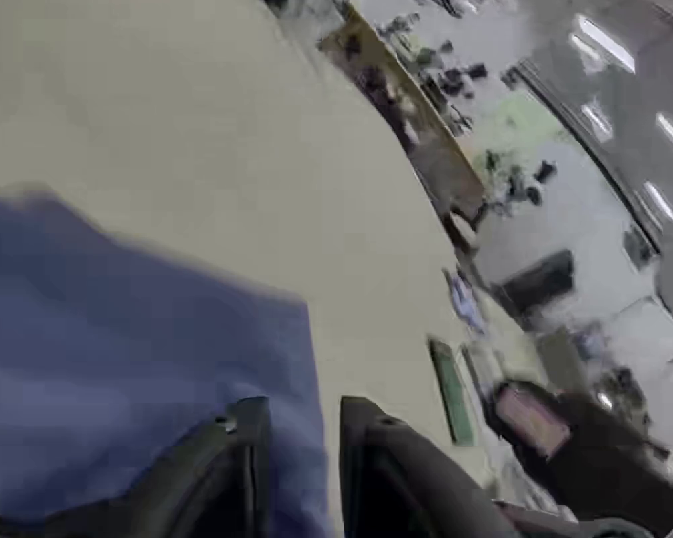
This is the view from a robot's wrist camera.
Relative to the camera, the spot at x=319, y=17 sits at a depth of 1.249 meters.
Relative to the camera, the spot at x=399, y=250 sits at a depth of 0.613 meters.
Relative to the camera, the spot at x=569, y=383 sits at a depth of 2.973 meters.
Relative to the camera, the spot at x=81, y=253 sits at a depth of 0.160 meters.
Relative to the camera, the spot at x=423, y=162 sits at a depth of 4.779 meters.
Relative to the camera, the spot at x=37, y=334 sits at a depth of 0.124 meters.
